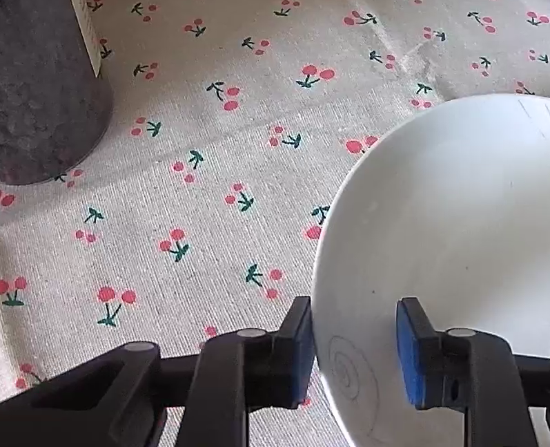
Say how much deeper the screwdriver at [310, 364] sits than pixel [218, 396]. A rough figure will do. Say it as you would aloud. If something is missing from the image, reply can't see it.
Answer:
can't see it
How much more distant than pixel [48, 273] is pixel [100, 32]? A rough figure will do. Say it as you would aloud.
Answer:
Six centimetres.
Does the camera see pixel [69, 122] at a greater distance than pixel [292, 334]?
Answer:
Yes.
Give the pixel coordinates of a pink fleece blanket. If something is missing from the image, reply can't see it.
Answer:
can't see it
